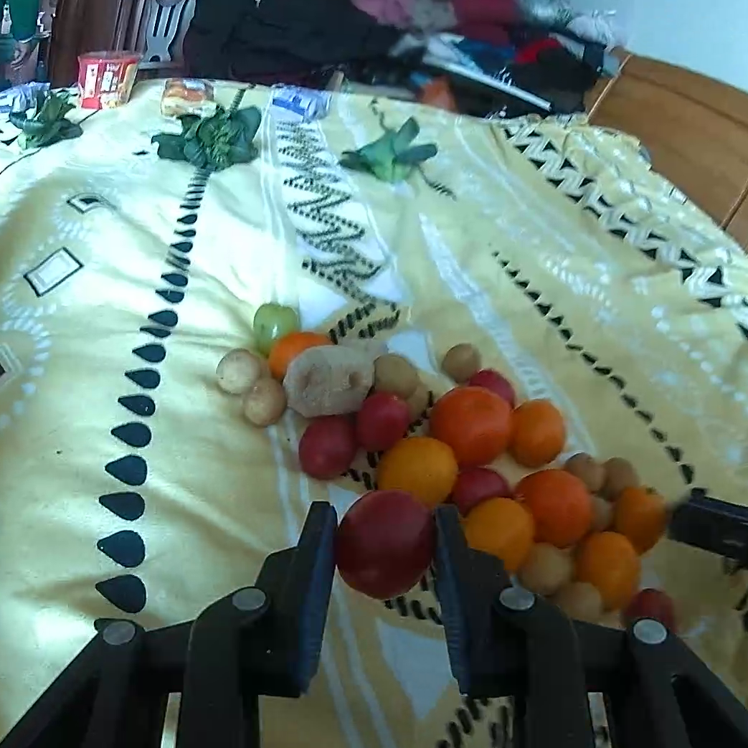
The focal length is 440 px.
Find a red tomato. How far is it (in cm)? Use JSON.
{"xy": [385, 543], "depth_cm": 10.6}
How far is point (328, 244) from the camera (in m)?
0.350
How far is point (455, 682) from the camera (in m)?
0.136
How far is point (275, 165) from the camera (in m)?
0.471
